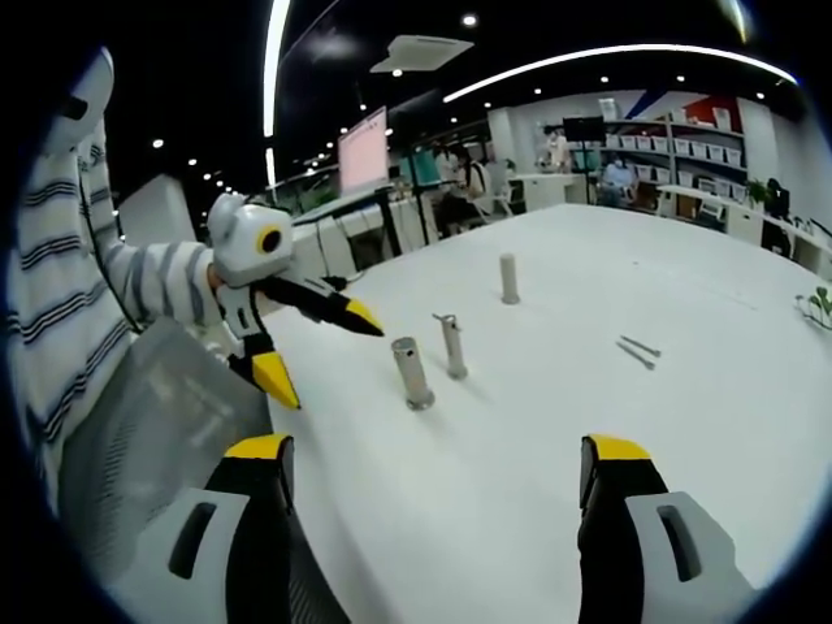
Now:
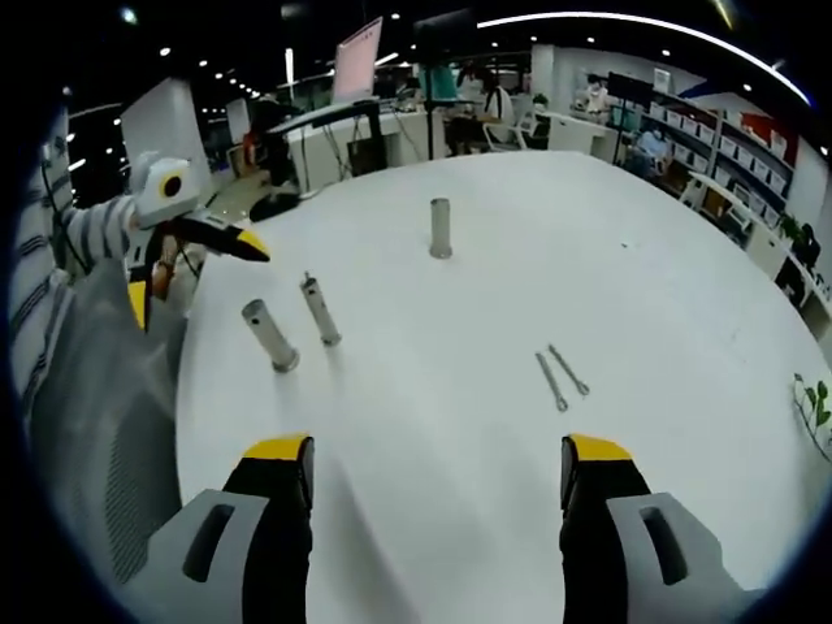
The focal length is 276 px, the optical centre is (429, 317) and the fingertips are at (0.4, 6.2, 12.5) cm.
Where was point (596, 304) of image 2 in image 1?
[637, 304]
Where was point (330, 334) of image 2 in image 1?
[459, 368]
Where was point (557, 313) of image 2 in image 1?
[615, 316]
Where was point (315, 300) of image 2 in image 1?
[453, 335]
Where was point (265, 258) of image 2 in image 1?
[375, 330]
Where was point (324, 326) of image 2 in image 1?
[456, 361]
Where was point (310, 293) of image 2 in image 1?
[451, 328]
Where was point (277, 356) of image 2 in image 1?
[416, 395]
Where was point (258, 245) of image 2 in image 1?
[367, 316]
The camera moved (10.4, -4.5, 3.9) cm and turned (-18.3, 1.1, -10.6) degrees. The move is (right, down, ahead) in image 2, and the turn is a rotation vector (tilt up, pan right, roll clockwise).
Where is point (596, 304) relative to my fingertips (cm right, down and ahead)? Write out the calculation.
Same point in image 1: (637, 304)
Lens distortion: too large to triangulate
Estimated depth ≈ 24.4 cm
Right of the camera ≈ 16.9 cm
Down from the camera ≈ -1.3 cm
Offset = (right, down, depth) − fingertips = (16.9, -1.3, 24.4) − (0.4, 6.2, 12.5) = (16.5, -7.5, 11.9) cm
Between the fingers? no
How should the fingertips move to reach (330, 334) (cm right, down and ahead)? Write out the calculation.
Same point in image 1: (459, 368)
Lens distortion: small
Without the rotation = (459, 368) rotated by (18.3, -1.1, 10.6) degrees = (452, 284)
Shift in x = 452 − 330 = 122 px
Pixels from centre = 452 − 429 = 23 px
Depth = (focal length × move right − pixels from centre × move ahead) / shift = (276 × 10.4 − 23 × 3.9) / 122 = (2870.4 − 89.7) / 122 = 2780.7 / 122 = 22.8 cm
Right of the camera ≈ -8.5 cm
Down from the camera ≈ 1.5 cm
Offset = (right, down, depth) − fingertips = (-8.5, 1.5, 22.8) − (0.4, 6.2, 12.5) = (-8.9, -4.7, 10.3) cm
Between the fingers? no
